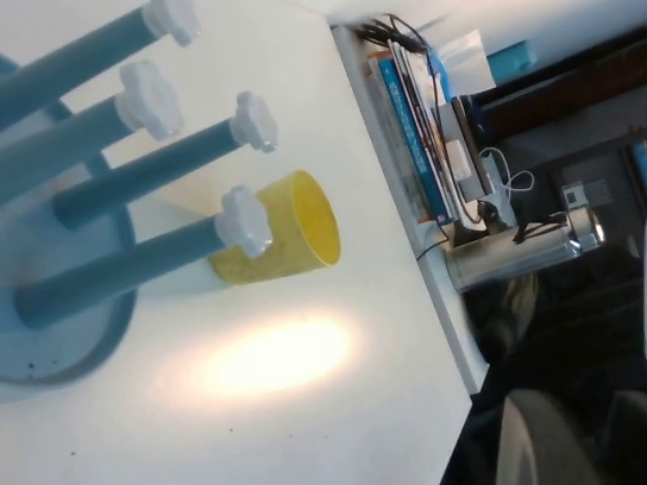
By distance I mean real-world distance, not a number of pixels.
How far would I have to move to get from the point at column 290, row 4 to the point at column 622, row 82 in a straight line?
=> The segment joining the point at column 290, row 4 and the point at column 622, row 82 has a length of 230.5 cm.
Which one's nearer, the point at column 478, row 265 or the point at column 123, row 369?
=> Measured from the camera, the closer of the point at column 478, row 265 and the point at column 123, row 369 is the point at column 123, row 369.
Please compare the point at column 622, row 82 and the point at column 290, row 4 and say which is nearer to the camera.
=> Out of the point at column 622, row 82 and the point at column 290, row 4, closest to the camera is the point at column 290, row 4.
